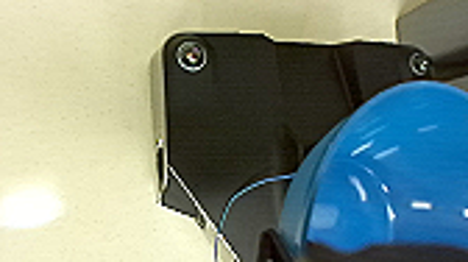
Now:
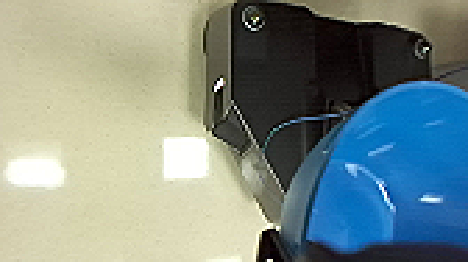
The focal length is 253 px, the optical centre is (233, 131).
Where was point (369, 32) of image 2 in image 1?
[348, 52]
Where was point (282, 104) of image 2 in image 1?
[242, 161]
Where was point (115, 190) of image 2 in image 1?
out of view
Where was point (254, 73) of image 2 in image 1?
[199, 126]
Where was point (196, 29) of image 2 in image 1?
[149, 73]
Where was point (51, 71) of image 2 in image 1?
out of view
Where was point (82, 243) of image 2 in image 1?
out of view
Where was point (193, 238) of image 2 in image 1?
out of view
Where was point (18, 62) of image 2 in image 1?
out of view
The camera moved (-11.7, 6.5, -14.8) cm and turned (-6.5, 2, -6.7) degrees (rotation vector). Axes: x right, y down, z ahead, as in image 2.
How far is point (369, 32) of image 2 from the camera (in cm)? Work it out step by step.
In image 1: (348, 52)
Lens distortion: small
Without the rotation = (348, 52) rotated by (6.5, -2, 6.7) degrees = (352, 35)
Shift in x = 352 - 369 = -17 px
Pixels from centre = 352 - 233 = 119 px
Depth = (focal length · move right - pixels from centre · move ahead) / shift = (253 · (-11.7) - 119 · (-14.8)) / (-17) = (-2960.1 - (-1761.2)) / (-17) = -1198.9 / (-17) = 70.5 cm
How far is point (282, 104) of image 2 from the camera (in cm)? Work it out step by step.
In image 1: (242, 161)
Lens distortion: small
Without the rotation = (242, 161) rotated by (6.5, -2, 6.7) degrees = (231, 133)
Shift in x = 231 - 282 = -51 px
Pixels from centre = 231 - 233 = -2 px
Depth = (focal length · move right - pixels from centre · move ahead) / shift = (253 · (-11.7) - (-2) · (-14.8)) / (-51) = (-2960.1 - 29.6) / (-51) = -2989.7 / (-51) = 58.6 cm
